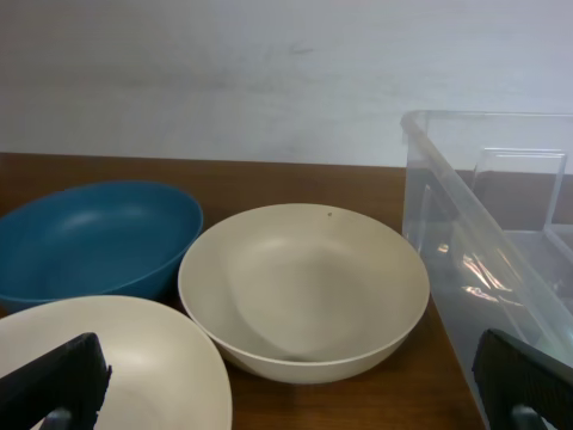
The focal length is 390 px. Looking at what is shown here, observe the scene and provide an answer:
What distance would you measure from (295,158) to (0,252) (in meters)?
0.409

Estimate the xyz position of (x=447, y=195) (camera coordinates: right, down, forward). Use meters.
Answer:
(0.110, -0.013, 0.262)

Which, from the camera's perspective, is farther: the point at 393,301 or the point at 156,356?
the point at 393,301

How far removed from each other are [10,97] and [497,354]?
0.752m

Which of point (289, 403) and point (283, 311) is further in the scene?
point (283, 311)

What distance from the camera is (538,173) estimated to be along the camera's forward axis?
42.3 cm

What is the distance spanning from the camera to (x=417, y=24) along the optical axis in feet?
1.698

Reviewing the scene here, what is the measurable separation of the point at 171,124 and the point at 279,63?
0.650 ft

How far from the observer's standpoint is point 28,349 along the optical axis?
10.49 inches

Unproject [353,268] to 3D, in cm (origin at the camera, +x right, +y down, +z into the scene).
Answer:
(6.7, 5.3, 38.4)

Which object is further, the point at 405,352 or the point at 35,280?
the point at 35,280

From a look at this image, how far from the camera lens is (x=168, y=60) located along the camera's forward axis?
570 millimetres

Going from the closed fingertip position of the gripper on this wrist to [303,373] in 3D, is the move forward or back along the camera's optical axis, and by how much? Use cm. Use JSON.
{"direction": "forward", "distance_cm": 14.8}

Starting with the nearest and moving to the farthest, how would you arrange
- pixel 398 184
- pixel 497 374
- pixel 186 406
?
pixel 497 374 < pixel 186 406 < pixel 398 184

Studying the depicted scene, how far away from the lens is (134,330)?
28.0cm

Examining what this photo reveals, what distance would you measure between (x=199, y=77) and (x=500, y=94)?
1.450 feet

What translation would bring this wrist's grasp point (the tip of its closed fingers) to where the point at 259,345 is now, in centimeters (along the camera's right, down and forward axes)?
(-2.3, 7.0, 21.4)

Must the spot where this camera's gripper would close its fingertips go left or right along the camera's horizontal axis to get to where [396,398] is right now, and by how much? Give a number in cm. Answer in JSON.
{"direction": "right", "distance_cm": 7.7}

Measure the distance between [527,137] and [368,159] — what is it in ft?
0.823

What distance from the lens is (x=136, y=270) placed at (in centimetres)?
39.2

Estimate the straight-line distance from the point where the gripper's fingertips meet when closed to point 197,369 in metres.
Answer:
0.176

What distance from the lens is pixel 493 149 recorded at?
1.352 feet

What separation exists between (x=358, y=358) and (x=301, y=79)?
43.6cm

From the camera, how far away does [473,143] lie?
0.410 m

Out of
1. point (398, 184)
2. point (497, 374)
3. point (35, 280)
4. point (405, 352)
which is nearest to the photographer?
point (497, 374)

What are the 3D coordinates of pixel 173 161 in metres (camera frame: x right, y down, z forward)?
(-0.184, -0.087, 0.637)

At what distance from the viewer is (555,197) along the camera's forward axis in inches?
17.08
